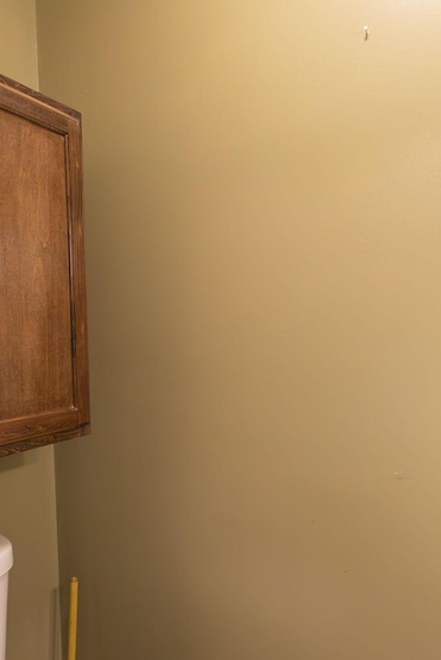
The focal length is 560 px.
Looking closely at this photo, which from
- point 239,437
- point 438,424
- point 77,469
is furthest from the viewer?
point 77,469

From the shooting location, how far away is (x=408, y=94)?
1139mm

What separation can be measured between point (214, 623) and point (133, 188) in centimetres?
111

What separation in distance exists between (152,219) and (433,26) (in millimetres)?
680

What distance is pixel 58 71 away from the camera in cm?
157

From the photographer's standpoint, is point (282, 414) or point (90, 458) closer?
point (282, 414)

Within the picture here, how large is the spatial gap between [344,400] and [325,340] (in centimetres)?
13

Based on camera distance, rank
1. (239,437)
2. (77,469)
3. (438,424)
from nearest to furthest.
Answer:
(438,424)
(239,437)
(77,469)

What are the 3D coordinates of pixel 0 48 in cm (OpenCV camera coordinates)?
(-58, -73, 149)

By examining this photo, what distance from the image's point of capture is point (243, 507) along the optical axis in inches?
51.3

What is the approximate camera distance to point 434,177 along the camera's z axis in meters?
1.12

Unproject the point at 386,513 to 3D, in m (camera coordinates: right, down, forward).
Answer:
(0.34, 0.38, 1.15)

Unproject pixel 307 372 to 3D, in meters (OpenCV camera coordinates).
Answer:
(0.18, 0.10, 1.23)

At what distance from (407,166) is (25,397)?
2.87ft

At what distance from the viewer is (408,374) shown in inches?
44.7

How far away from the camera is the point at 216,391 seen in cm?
134

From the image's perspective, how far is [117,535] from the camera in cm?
148

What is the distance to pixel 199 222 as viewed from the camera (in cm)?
136

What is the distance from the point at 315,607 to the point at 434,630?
0.24 meters

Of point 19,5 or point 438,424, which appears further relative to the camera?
point 19,5

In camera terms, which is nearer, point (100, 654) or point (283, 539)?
point (283, 539)

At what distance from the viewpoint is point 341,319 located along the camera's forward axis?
120 cm

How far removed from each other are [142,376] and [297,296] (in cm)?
46
